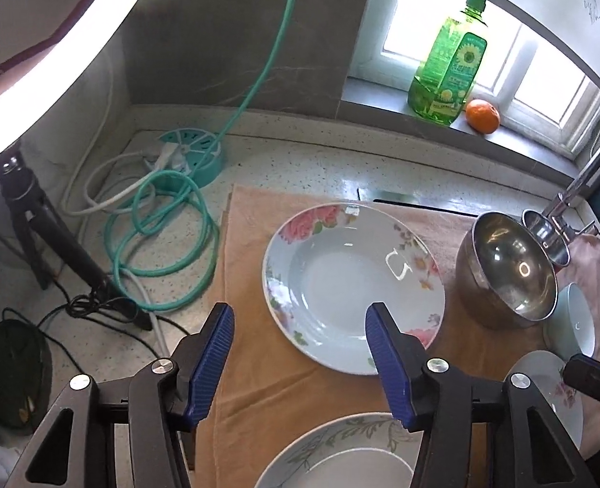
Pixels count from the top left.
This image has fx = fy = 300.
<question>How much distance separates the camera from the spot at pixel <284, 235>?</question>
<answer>0.282 metres</answer>
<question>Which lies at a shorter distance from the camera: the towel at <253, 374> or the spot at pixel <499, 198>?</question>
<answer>the towel at <253, 374></answer>
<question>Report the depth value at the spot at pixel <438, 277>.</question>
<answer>0.278 metres</answer>
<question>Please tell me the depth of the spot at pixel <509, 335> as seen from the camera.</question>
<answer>0.281 metres</answer>
